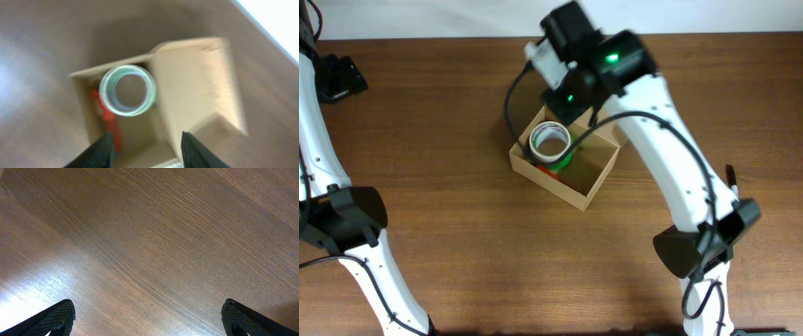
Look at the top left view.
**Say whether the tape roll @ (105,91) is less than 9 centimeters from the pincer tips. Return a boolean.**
false

